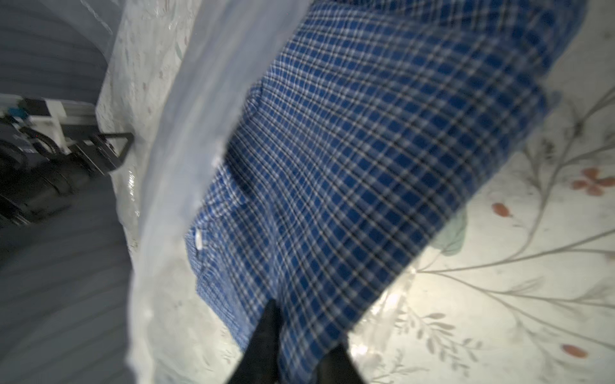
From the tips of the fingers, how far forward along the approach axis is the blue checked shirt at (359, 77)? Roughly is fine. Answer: 2 inches
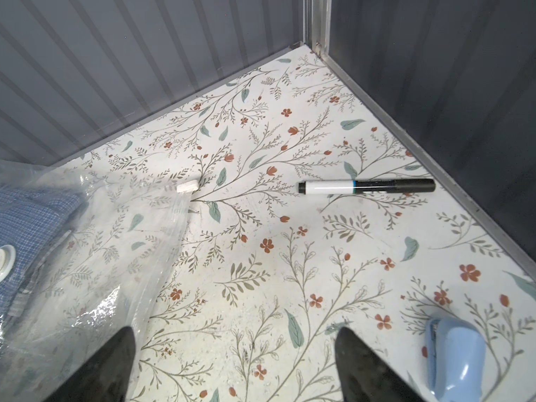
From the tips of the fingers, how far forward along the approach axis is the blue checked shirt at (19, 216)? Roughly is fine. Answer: 10 inches
